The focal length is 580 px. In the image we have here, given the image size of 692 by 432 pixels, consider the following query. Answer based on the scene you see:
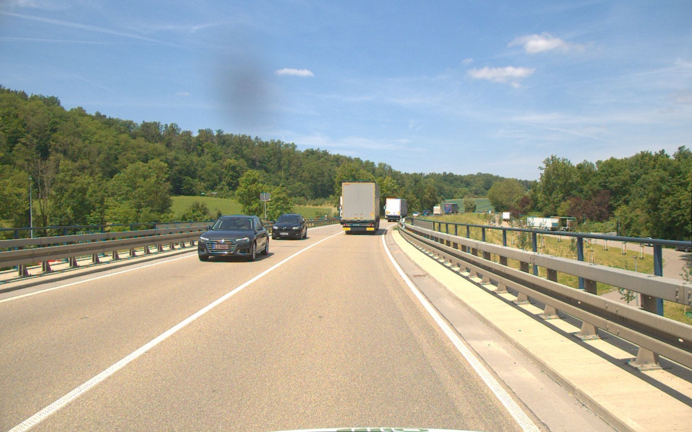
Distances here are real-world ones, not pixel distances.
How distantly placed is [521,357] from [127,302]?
22.8 ft

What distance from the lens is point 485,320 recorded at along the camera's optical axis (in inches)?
339

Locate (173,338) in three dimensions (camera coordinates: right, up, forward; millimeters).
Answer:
(-2215, -1495, 7226)

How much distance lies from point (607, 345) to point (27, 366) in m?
6.11

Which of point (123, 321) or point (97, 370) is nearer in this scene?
point (97, 370)

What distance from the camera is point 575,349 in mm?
6314

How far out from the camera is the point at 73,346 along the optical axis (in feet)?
22.4

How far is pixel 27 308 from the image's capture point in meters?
9.37

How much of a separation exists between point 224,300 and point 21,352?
13.8ft

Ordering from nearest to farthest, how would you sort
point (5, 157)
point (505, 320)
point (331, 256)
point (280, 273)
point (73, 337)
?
1. point (73, 337)
2. point (505, 320)
3. point (280, 273)
4. point (331, 256)
5. point (5, 157)

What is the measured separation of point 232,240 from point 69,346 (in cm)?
1248

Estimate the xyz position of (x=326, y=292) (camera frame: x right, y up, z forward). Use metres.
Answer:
(-0.50, -1.53, 11.76)

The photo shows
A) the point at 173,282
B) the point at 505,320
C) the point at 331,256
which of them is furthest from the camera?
the point at 331,256

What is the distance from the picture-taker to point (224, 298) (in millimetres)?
10650

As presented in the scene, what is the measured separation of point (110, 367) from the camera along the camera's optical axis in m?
5.90

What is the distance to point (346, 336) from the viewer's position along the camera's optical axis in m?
7.50

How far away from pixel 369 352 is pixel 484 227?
35.8 feet

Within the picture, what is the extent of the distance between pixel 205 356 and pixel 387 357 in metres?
1.98

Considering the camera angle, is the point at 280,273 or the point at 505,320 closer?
the point at 505,320

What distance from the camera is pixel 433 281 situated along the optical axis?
45.5 ft

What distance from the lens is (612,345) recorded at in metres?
6.36

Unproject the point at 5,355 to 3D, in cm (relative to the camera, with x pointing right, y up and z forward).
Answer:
(-377, -149, 634)

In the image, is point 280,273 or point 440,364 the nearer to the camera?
point 440,364
